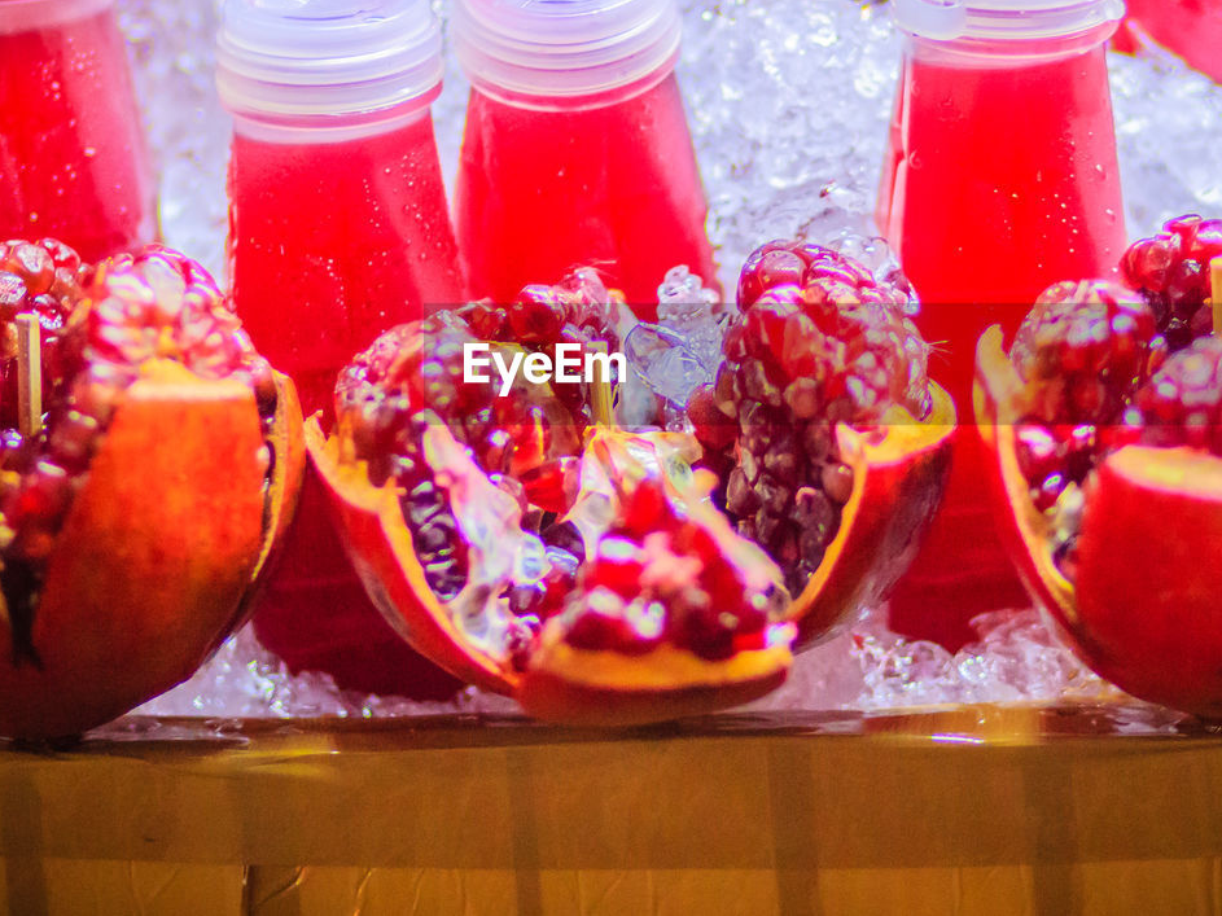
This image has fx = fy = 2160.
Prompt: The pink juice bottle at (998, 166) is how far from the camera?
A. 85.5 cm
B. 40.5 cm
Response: B

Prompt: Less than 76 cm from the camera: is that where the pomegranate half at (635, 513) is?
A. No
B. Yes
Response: B

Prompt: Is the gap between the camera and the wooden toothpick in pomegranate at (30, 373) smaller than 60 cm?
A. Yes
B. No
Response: A

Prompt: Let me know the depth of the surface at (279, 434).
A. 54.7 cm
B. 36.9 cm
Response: B

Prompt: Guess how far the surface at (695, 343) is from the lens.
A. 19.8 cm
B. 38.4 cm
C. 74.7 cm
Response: B

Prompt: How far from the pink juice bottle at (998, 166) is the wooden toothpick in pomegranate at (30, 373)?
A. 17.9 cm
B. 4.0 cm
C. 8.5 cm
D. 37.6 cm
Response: A

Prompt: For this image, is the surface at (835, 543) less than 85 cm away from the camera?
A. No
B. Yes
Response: B

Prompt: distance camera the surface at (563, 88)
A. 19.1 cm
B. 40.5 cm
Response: B

